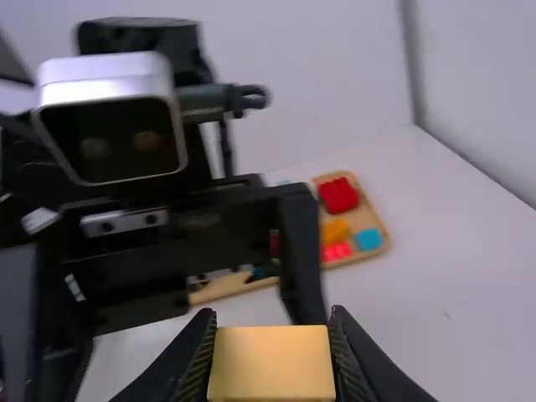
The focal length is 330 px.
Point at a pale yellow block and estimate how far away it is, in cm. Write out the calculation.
Position in the image: (266, 363)
Opposite edges: (213, 363), (331, 363)
Apparent size = 331 − 213 = 118 px
Physical size ≈ 3.0 cm
Depth = focal length × physical size / apparent size = 330 × 3.0 / 118 = 8.4 cm
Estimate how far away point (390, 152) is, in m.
0.717
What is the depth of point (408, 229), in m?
0.500
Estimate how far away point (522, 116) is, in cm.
45.6
